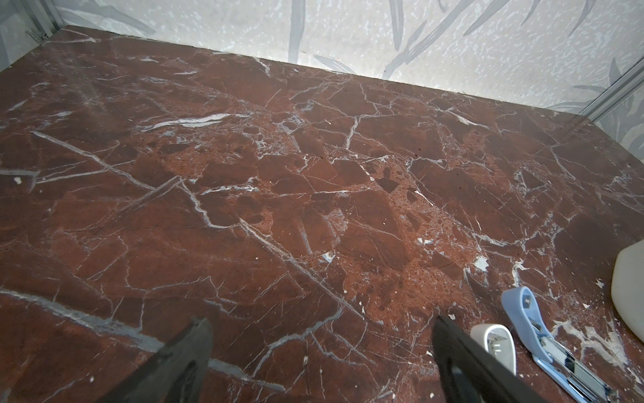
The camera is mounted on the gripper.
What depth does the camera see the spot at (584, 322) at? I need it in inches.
The camera is 9.2 in from the spot at (584, 322).
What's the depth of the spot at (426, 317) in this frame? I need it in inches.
Estimated at 8.0 in.
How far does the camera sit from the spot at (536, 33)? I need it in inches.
Estimated at 18.4 in.
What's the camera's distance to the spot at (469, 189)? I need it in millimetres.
Roughly 318 mm from the viewpoint.
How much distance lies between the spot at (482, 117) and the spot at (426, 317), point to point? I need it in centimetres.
Straight line: 43.0 cm.
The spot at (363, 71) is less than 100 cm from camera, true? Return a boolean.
true
